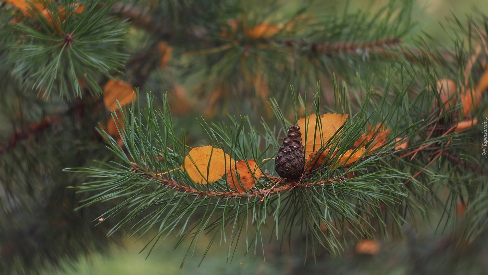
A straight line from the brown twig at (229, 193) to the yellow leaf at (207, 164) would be 1.2 in long.
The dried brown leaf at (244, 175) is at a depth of 15.6 in.
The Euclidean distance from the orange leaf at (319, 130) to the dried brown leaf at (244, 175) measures 2.8 in.
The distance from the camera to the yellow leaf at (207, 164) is 15.0 in.
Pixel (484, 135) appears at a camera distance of 18.5 in.
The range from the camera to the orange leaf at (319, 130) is 15.4 in.
